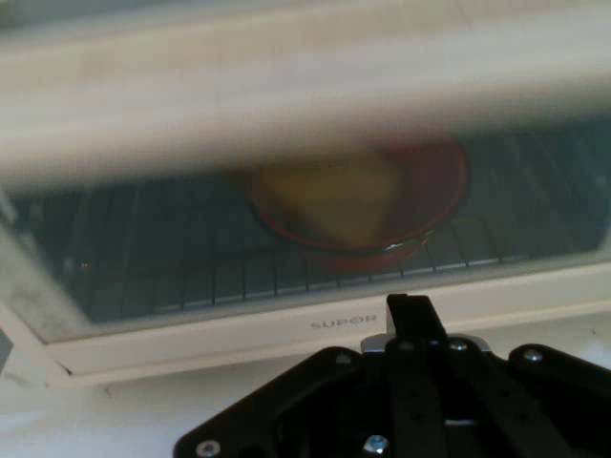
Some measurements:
[request] camera to point 115,428 distance pls
Answer in centimetres.
[reply] Depth: 39.7 centimeters.
[request] How far away does point 242,349 sit from the point where this was shot in centimetres?
[reply] Around 40.7 centimeters.
[request] Tell me how far into the scene point 132,422 sits, measured from the camera. Answer in centimetres.
[reply] 39.8 centimeters or so.
[request] depth from camera for point 88,397
Answer in centimetres.
[reply] I'd estimate 41.0 centimeters.
[request] camera to point 179,393 distance pls
Answer in centimetres.
[reply] Approximately 40.6 centimeters.
[request] Report the depth value at point 102,412. Answer in centimetres.
[reply] 40.2 centimeters, roughly.
